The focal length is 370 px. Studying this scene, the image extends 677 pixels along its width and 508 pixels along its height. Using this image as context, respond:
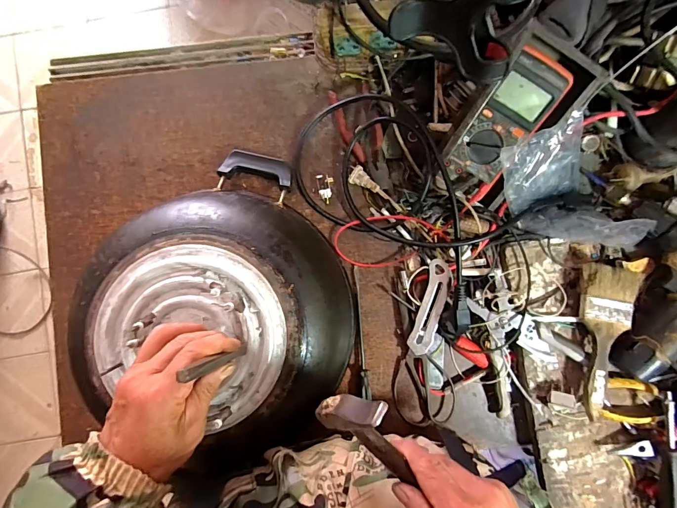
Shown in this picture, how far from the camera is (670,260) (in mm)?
494

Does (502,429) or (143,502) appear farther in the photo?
(502,429)

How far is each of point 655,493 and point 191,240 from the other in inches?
26.15

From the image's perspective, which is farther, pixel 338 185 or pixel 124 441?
pixel 338 185

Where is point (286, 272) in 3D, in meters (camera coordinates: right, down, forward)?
(-0.058, 0.020, 0.416)

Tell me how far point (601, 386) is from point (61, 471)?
0.58 metres

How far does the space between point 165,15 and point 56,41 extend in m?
0.43

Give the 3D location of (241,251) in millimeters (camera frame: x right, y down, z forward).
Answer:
(-107, -3, 412)

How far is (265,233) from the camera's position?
0.43 meters

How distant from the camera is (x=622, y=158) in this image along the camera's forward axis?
55.8 centimetres

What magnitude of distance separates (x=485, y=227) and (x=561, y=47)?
0.23 meters

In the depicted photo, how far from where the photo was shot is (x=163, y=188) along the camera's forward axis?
1.803ft

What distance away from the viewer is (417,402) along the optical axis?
1.781ft

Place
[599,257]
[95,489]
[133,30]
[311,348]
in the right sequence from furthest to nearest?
[133,30] → [599,257] → [311,348] → [95,489]

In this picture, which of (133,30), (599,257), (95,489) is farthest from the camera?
(133,30)

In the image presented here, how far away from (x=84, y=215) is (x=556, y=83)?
661 mm

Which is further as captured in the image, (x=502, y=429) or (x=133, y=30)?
(x=133, y=30)

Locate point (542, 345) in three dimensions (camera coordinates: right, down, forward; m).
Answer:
(0.283, 0.127, 0.519)

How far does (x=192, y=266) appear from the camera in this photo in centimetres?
39.7

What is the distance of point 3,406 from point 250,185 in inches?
61.81

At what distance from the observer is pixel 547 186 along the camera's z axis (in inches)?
19.80

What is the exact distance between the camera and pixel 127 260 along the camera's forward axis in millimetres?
408

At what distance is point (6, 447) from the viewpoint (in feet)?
4.59
